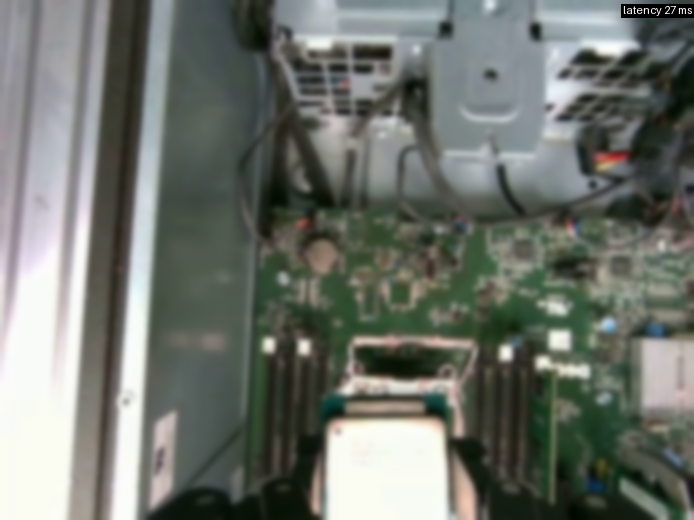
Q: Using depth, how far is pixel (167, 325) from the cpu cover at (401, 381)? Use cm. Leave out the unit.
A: 14.3
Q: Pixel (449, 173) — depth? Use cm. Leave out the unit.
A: 27.6
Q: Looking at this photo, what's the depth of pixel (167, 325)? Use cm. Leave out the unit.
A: 15.3
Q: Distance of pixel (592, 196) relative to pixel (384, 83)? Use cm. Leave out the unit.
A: 13.6
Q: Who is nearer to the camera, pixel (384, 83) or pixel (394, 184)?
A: pixel (384, 83)
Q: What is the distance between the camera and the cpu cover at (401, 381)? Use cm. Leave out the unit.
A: 24.8
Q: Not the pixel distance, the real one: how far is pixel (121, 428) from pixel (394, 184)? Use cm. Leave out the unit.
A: 21.4
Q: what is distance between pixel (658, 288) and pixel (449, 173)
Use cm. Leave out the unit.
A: 14.3
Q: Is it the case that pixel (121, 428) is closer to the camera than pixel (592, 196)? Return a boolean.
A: True
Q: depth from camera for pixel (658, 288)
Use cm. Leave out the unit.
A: 25.5
